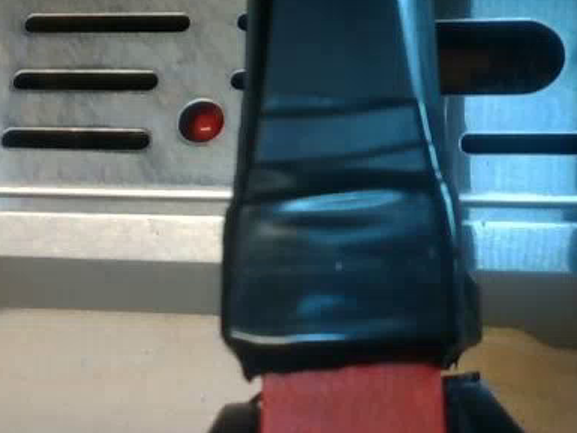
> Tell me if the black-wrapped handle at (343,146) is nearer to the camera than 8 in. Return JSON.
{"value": true}
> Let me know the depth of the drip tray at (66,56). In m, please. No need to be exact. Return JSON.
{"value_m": 0.23}
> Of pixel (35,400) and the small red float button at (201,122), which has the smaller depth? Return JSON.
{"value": "small red float button at (201,122)"}
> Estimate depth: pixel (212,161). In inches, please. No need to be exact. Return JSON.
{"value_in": 8}
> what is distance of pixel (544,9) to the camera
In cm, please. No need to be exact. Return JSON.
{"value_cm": 21}
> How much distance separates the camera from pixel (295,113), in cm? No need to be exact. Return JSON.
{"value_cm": 12}
